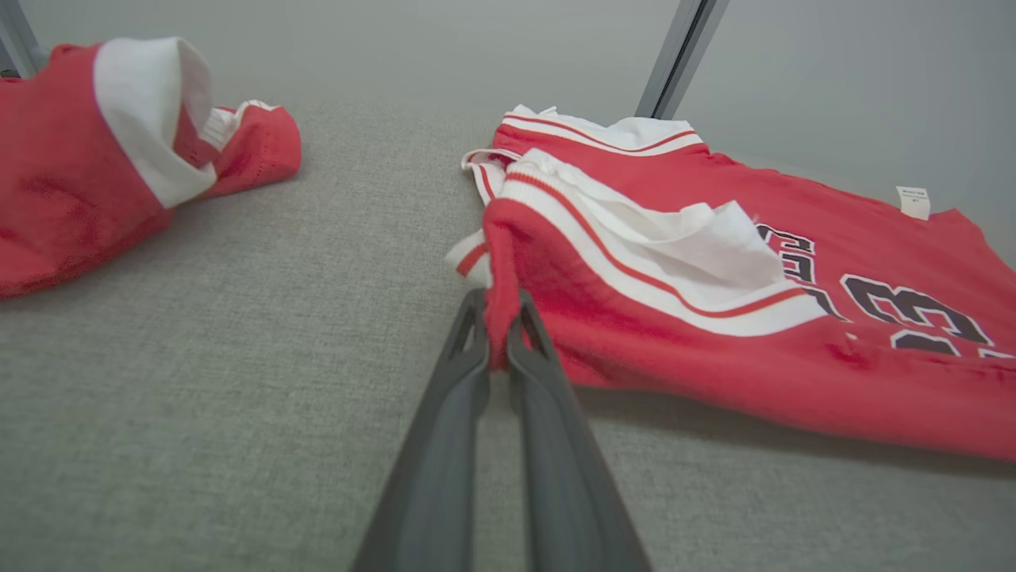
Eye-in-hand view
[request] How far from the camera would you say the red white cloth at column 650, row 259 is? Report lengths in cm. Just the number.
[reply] 16.1
